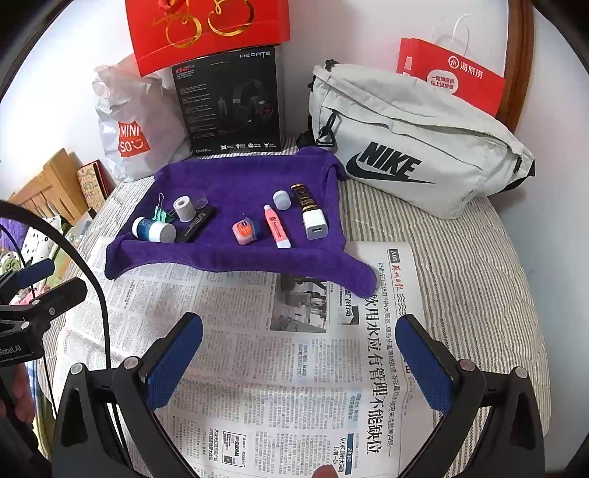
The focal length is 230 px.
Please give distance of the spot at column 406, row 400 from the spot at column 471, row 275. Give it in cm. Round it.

20 cm or so.

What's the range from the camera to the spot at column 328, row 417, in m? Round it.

It's about 0.17 m away.

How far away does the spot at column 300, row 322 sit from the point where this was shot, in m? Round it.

I'd estimate 0.24 m.

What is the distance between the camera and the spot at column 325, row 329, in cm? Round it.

About 23 cm.

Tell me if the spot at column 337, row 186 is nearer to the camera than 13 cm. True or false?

false

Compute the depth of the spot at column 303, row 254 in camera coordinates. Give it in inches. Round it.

Maybe 10 in.

